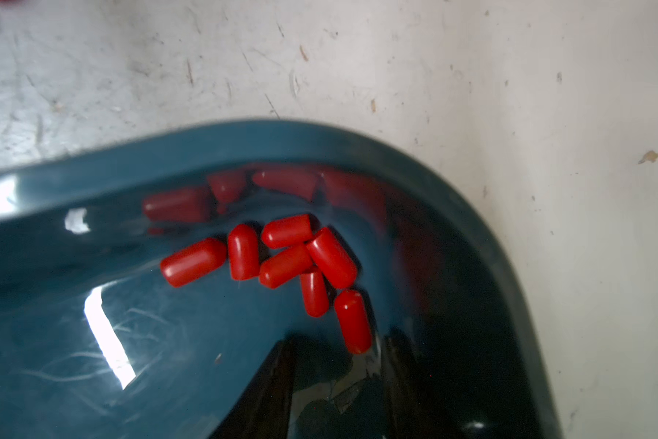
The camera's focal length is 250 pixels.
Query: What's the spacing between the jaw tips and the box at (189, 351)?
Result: Measured from the fingertips, the box at (189, 351) is 2.1 inches away.
